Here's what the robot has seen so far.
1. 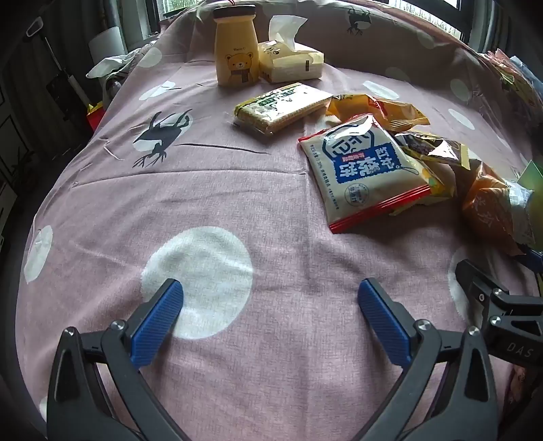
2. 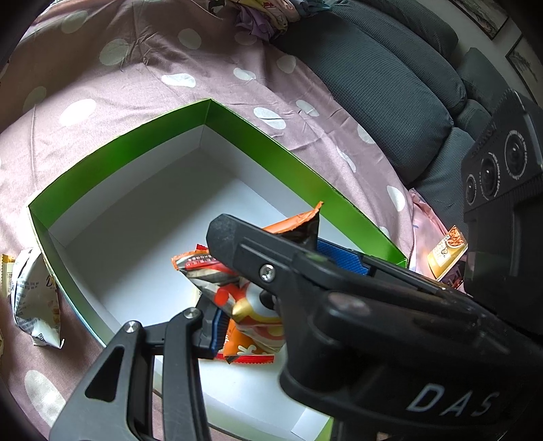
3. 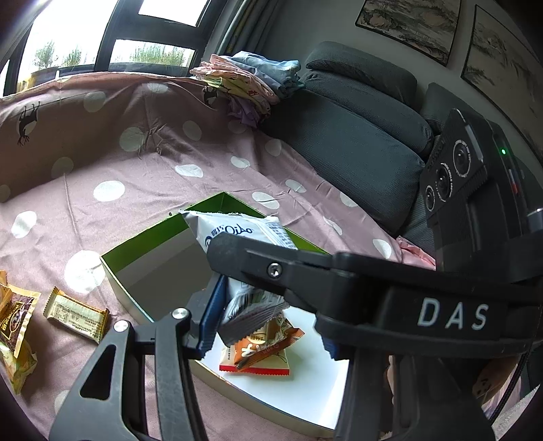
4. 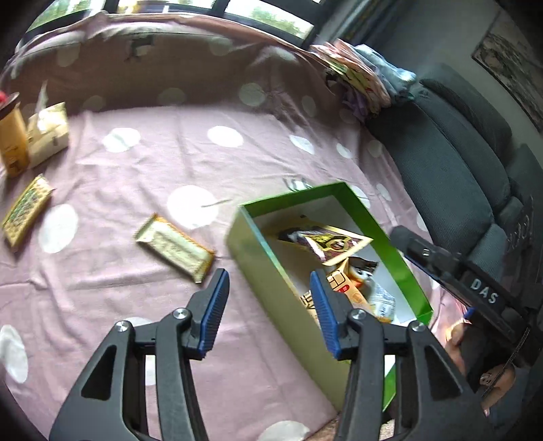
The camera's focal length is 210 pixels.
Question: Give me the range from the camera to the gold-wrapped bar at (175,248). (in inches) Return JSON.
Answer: {"result_in": 8.4}

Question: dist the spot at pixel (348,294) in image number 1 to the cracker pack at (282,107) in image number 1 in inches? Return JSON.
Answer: {"result_in": 6.9}

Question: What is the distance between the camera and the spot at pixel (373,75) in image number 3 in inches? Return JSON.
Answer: {"result_in": 27.3}

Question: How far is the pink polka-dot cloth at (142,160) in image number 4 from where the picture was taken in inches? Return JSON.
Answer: {"result_in": 10.5}

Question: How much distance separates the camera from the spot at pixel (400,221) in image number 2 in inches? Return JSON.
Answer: {"result_in": 16.6}

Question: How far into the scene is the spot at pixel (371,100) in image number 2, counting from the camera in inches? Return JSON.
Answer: {"result_in": 19.0}

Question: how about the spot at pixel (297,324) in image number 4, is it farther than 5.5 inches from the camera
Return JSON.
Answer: {"result": true}

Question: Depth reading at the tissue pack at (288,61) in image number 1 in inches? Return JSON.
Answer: {"result_in": 9.3}

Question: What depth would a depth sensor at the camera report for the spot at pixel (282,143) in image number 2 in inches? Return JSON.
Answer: {"result_in": 12.7}

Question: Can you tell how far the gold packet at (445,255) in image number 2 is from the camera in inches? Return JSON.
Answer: {"result_in": 14.6}

